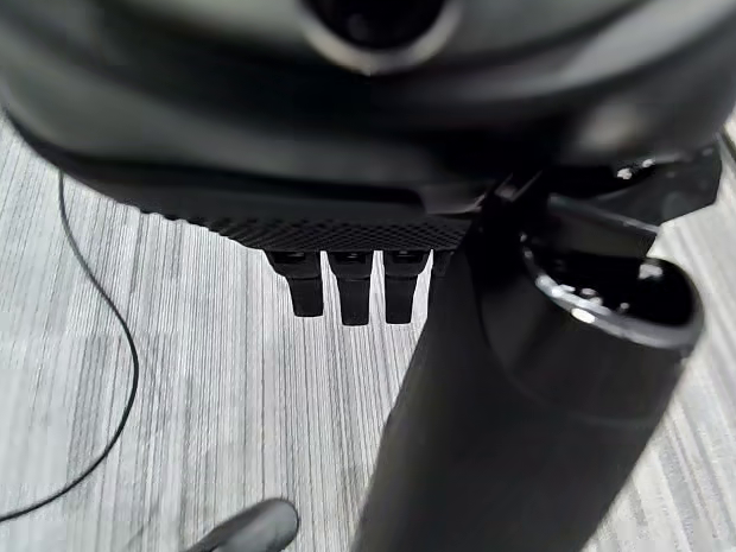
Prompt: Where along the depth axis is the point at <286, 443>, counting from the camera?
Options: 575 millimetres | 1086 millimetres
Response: 575 millimetres

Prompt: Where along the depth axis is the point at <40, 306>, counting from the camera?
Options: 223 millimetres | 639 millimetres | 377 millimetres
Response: 639 millimetres

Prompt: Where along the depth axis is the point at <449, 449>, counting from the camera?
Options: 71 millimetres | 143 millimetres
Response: 71 millimetres

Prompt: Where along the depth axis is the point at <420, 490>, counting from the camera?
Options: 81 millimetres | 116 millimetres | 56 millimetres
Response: 81 millimetres

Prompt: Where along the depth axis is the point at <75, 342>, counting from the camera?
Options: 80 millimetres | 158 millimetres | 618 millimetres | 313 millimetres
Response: 618 millimetres

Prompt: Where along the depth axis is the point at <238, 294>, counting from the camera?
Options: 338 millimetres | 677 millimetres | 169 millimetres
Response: 677 millimetres

